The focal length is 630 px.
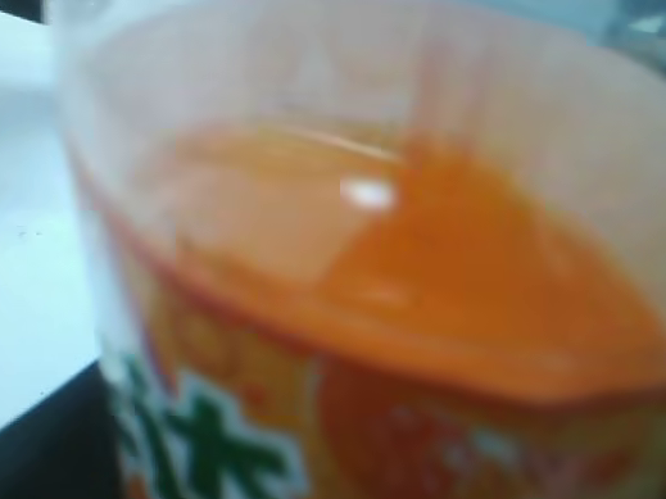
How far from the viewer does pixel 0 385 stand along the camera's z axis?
215 millimetres

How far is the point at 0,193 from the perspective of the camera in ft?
0.968

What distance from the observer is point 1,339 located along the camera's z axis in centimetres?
22.9

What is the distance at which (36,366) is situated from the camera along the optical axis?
0.222 metres

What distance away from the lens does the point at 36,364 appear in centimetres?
22.2
